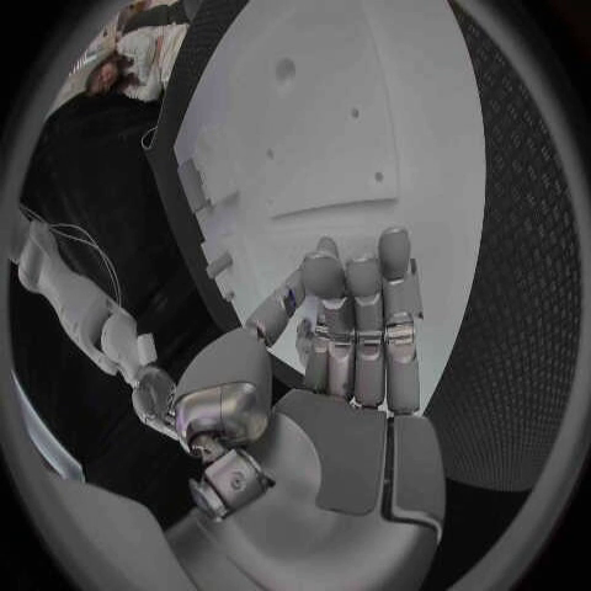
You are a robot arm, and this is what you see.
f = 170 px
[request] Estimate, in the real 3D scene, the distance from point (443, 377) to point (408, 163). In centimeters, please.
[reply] Approximately 14.5cm.
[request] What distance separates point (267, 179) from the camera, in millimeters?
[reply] Approximately 126mm.
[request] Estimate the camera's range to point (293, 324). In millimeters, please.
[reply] 225mm.
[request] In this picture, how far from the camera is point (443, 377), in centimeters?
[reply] Somewhere near 11.1cm.
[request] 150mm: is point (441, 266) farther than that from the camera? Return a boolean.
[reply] false
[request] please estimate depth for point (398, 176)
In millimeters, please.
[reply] Roughly 76mm.
